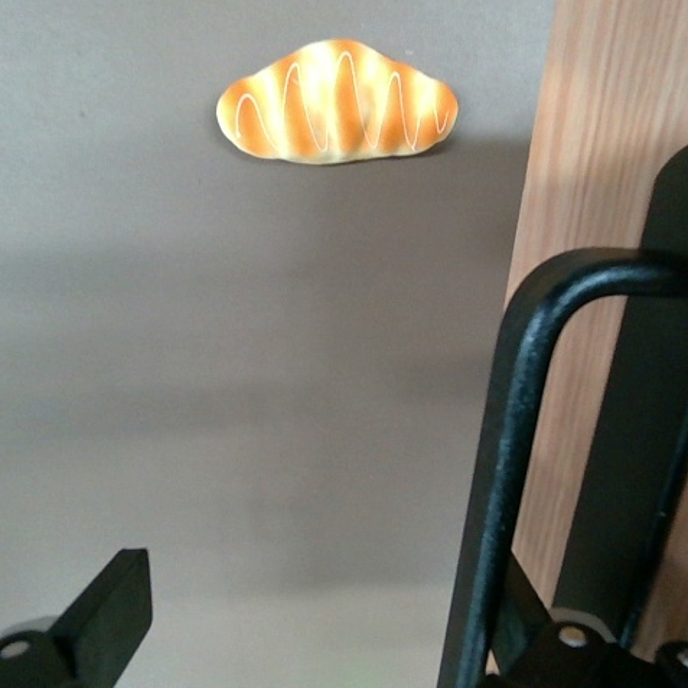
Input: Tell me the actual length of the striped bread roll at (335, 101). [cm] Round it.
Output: about 13cm
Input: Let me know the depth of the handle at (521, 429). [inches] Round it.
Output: about 4in
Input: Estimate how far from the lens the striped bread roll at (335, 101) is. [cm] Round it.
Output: about 30cm
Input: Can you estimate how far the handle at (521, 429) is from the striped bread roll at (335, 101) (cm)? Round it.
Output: about 24cm
